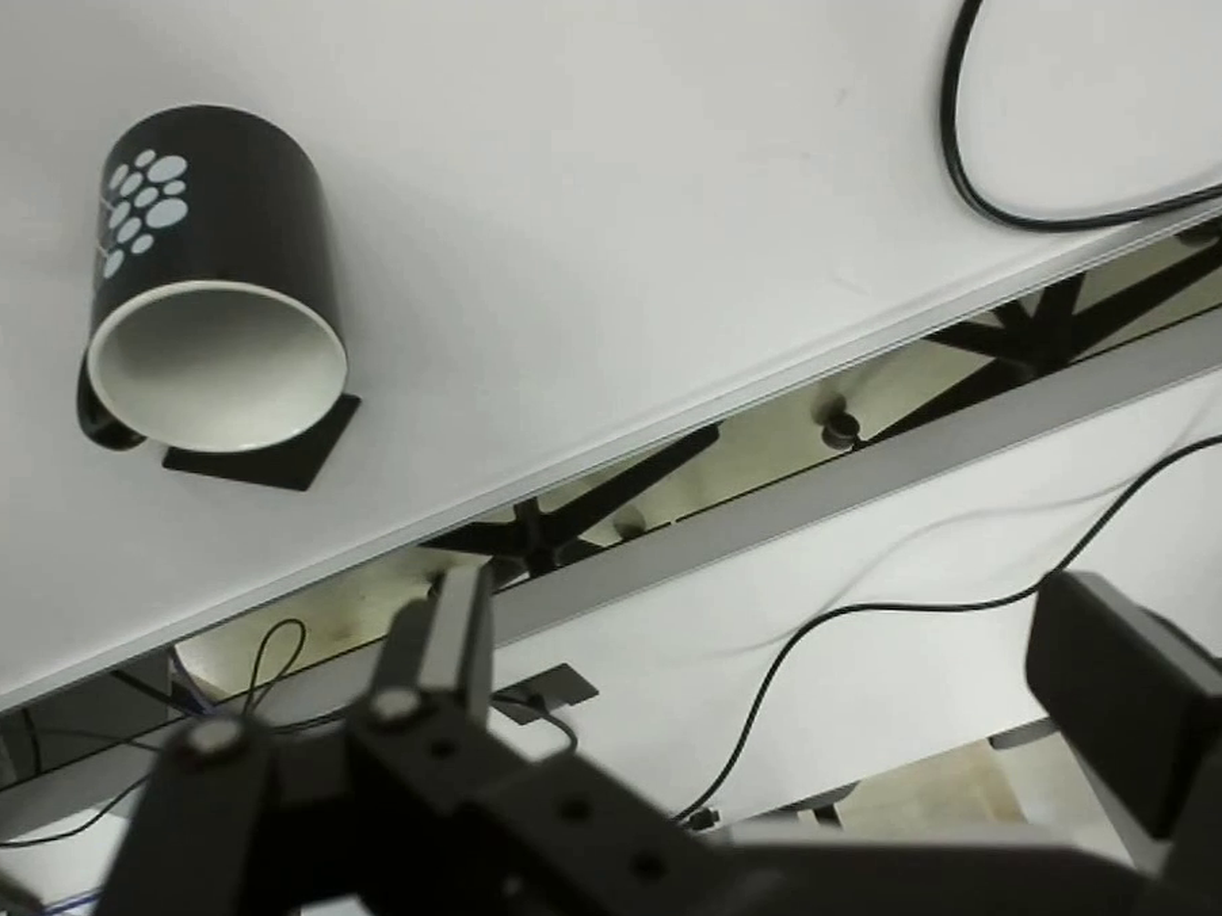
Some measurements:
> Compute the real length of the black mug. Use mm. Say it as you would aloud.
One hundred twenty-two millimetres.
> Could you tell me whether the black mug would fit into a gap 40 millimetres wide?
No.
